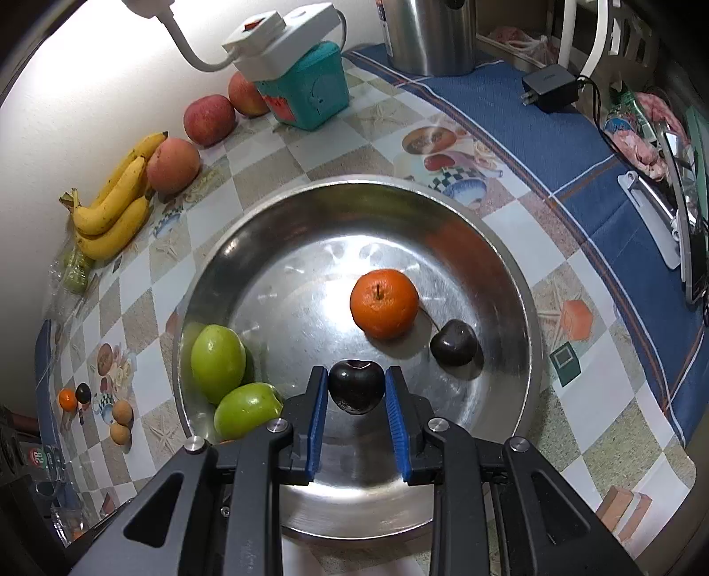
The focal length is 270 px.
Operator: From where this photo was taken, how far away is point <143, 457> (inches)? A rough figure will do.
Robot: 7 in
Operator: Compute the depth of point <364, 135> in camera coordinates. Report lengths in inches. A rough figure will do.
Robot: 9 in
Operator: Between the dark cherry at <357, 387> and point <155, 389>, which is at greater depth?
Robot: point <155, 389>
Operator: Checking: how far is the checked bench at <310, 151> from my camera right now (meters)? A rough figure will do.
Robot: 0.23 m
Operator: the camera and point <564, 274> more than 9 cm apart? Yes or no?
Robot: yes
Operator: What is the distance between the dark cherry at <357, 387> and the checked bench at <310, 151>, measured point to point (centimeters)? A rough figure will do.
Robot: 22 cm
